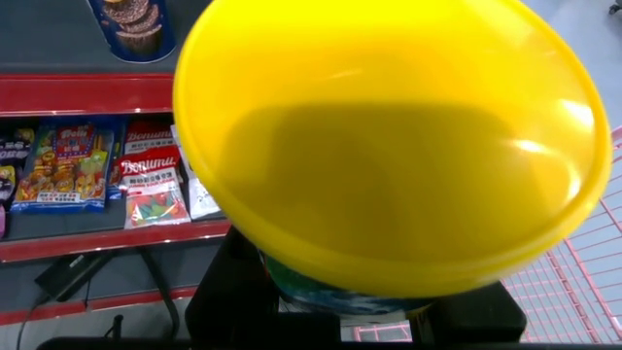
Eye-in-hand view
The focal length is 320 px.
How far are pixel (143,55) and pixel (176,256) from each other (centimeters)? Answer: 83.5
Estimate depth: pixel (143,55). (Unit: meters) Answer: 0.325
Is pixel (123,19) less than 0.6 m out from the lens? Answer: Yes.
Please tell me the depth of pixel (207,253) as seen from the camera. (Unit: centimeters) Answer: 104.2
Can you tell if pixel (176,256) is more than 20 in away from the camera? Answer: Yes.
